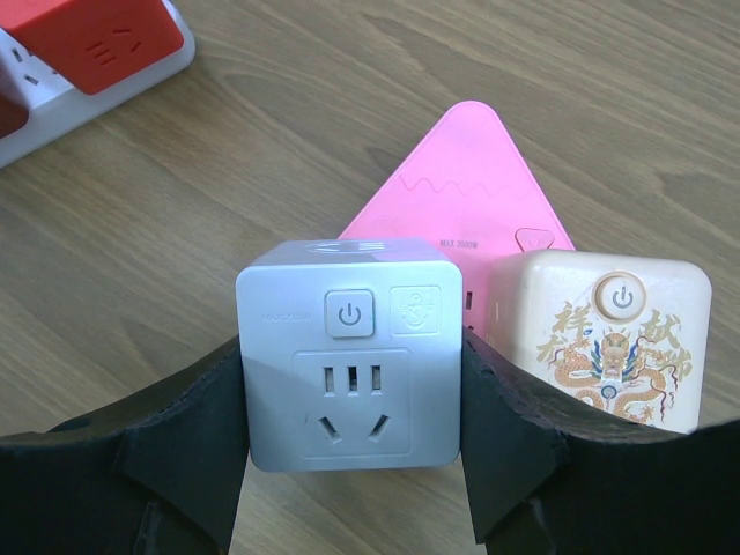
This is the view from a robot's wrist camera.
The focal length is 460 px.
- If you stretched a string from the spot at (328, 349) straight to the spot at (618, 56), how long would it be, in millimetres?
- approx. 250 millimeters
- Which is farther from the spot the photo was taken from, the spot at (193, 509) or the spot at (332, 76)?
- the spot at (332, 76)
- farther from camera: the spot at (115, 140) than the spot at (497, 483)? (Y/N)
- Y
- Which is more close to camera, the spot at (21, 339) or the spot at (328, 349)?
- the spot at (328, 349)
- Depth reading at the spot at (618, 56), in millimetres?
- approx. 256 millimeters
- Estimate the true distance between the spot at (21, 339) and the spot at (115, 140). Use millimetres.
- approx. 117 millimeters
